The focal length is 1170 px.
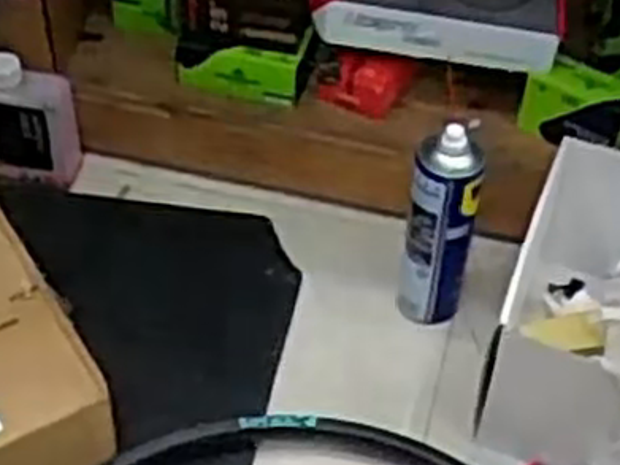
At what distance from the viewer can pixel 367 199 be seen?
1.309 metres

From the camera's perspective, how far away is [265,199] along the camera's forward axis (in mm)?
1324

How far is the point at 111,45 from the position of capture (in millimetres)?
1309

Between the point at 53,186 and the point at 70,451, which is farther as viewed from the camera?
the point at 53,186

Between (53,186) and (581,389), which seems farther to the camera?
(53,186)

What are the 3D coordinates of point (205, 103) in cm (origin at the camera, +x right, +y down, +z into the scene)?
(-11.0, -13.9, 127.9)

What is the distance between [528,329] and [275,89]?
0.380 meters

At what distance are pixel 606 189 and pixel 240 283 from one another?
40.0 centimetres

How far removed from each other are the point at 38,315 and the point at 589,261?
569mm

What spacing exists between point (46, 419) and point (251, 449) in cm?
19.6

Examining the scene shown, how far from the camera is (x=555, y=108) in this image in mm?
1228

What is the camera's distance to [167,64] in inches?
49.93

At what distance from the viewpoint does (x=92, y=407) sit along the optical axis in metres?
0.981

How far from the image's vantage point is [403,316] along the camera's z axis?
122.1 centimetres

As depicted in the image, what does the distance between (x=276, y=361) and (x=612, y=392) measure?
39.0 cm

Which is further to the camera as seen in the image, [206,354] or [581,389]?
[206,354]

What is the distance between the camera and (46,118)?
4.086 ft

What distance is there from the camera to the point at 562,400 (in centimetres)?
101.0

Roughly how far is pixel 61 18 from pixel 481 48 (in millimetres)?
472

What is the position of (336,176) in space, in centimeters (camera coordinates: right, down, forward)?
(3.2, -6.1, 129.6)

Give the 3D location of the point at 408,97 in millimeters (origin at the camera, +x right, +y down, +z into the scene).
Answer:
(110, -148, 1274)
